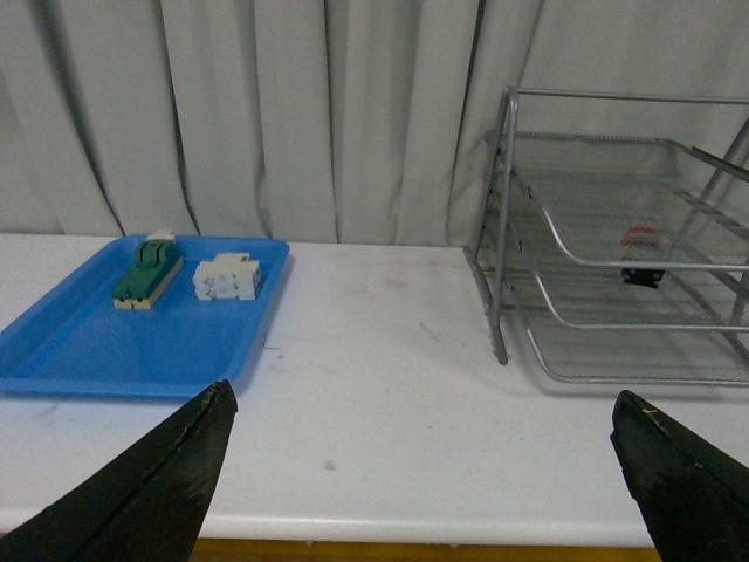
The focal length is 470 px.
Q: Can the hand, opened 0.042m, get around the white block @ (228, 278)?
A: No
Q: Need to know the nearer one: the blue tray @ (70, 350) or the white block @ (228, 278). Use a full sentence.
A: In this photo, of the blue tray @ (70, 350) and the white block @ (228, 278), the one closer to the camera is the blue tray.
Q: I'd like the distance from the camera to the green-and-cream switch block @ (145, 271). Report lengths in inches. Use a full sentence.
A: The estimated depth of the green-and-cream switch block @ (145, 271) from the camera is 24.2in.
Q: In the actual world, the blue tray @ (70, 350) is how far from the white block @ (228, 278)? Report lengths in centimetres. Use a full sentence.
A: The distance separating the blue tray @ (70, 350) and the white block @ (228, 278) is roughly 19.0cm.
